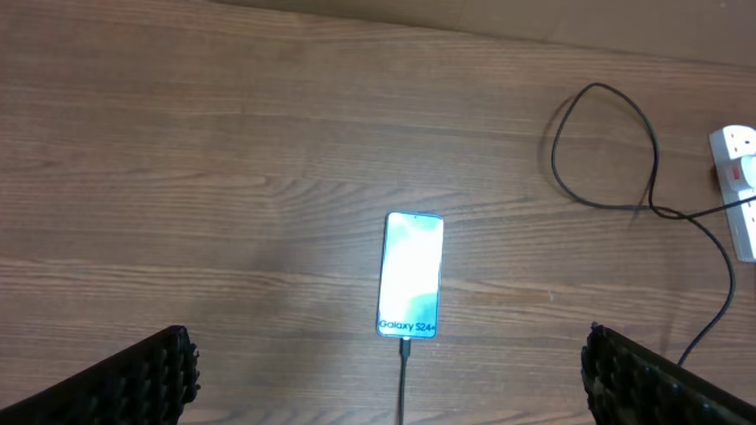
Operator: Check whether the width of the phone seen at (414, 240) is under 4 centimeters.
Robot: No.
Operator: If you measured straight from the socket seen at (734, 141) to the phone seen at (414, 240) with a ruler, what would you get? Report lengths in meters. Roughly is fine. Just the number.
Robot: 0.52
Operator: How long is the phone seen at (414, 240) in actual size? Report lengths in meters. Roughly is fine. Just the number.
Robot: 0.16
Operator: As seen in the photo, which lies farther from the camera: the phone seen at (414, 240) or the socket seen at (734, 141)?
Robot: socket
